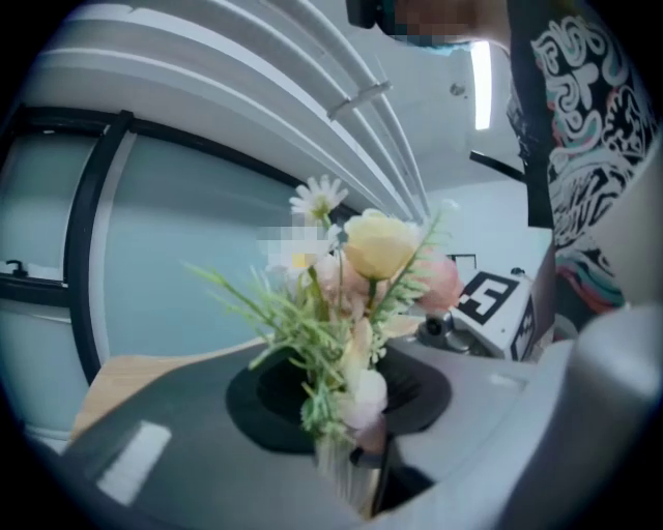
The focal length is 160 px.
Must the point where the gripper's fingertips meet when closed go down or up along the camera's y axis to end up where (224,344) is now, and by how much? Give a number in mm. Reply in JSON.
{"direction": "down", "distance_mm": 455}

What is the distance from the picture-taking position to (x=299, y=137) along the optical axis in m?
0.917

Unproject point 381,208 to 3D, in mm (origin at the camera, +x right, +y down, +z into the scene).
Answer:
(669, -733, 2076)

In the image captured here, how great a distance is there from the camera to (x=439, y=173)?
2.623 m

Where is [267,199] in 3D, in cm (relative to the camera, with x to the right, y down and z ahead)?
(-50.4, -47.4, 110.4)

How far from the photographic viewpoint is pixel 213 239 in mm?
791

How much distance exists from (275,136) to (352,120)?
0.521 meters

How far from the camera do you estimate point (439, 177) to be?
2629 millimetres

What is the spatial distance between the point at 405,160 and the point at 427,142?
6.767 ft

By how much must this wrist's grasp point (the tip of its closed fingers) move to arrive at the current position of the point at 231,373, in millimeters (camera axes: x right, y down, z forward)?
(-335, 308, 276)

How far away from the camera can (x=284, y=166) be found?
1011mm

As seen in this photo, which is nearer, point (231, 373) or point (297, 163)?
point (231, 373)

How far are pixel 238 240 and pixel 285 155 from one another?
636 millimetres

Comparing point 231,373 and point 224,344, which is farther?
point 224,344

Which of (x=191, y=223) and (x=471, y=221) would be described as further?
(x=471, y=221)

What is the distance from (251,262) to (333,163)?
104.6cm

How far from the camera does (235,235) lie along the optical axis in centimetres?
90.0

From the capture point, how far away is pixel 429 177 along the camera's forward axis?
2.743 meters

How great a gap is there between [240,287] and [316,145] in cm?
117.8

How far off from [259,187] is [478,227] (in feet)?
11.241

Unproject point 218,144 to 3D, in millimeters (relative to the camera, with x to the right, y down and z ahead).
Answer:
(-717, -725, 705)

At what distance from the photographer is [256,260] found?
1.009 m

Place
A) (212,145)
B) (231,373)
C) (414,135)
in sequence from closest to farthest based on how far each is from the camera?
(231,373) < (212,145) < (414,135)

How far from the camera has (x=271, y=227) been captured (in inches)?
44.03

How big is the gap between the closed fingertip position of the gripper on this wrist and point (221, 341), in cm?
103.6

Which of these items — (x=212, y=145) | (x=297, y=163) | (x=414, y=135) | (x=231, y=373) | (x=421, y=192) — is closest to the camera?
(x=231, y=373)

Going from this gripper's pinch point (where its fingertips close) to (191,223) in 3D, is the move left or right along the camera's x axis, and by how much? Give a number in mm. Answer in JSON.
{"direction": "left", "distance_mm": 803}
